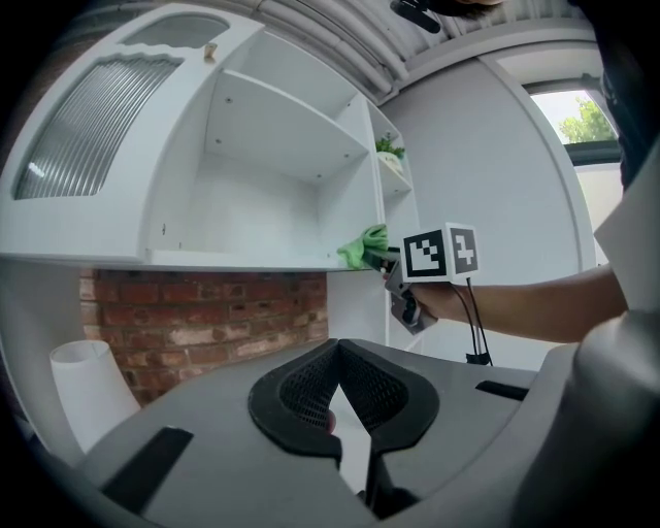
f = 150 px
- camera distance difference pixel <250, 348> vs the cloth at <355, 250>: 13 cm.
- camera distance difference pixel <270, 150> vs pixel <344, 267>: 7 cm.
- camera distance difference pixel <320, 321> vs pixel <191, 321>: 28 cm.
